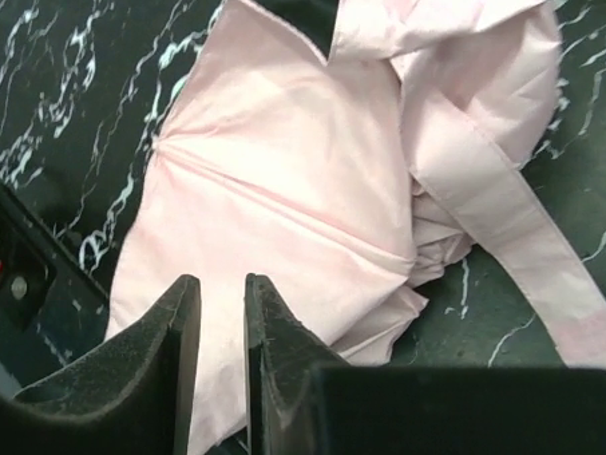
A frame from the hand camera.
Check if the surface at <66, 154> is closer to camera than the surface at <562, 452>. No.
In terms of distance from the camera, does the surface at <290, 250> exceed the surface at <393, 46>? Yes.
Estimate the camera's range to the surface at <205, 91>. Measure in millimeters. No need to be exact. 286
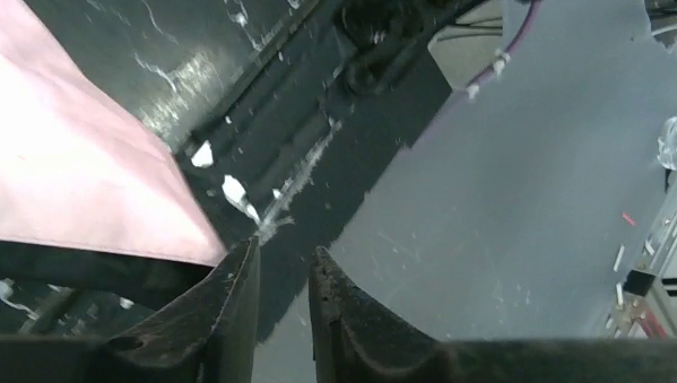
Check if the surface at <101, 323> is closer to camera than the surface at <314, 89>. Yes.
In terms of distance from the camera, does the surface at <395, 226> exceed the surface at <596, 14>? No.
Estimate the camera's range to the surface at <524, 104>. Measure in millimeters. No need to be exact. 459
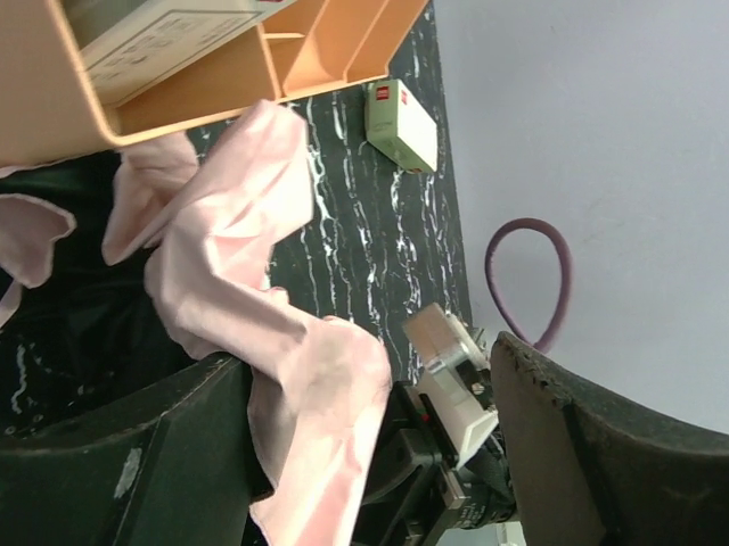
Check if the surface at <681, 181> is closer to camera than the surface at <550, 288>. Yes.
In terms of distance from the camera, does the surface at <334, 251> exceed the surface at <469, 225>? No.
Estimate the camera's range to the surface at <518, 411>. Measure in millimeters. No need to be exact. 111
